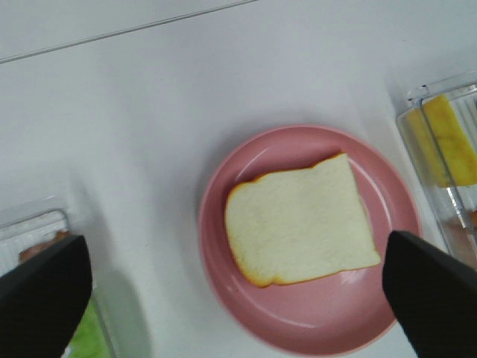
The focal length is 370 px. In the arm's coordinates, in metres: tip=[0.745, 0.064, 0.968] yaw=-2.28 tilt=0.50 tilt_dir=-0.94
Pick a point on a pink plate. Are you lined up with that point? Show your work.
Pink plate: pixel (335, 313)
Where the gripper would land: (201, 226)
Error right in the image ≈ 0.130 m
Error up in the image ≈ -0.079 m
Image right, in the arm's axes = (cos(yaw), sin(yaw)) = (cos(-2.28), sin(-2.28)) = (-0.651, -0.759)
Image up, in the arm's axes = (-sin(yaw), cos(yaw)) = (0.759, -0.651)
Move = error right × image right + error up × image up = 0.130 × (-0.651, -0.759) + (-0.079) × (0.759, -0.651) = (-0.145, -0.047) m
Target = tip + move = (0.745, 0.064) + (-0.145, -0.047) = (0.600, 0.017) m
Length of the move = √((-0.145)² + (-0.047)²) = 0.152 m
Lined up (within 0.02 m)? 0.152 ≥ 0.02, so no
